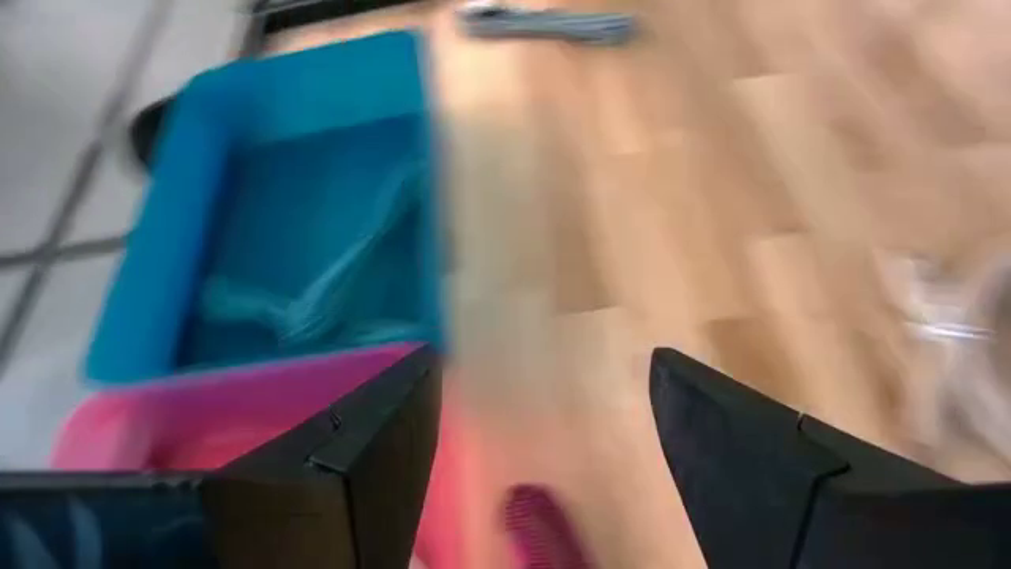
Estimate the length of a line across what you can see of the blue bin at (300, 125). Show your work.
Physical size ≈ 18.8 cm
Edge pixels: (137, 223), (435, 186)
Size in pixels = √((435 − 137)² + (223 − 186)²) = 300 px
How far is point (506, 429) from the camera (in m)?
0.277
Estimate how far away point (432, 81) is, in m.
0.437
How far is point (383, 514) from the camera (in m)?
0.069
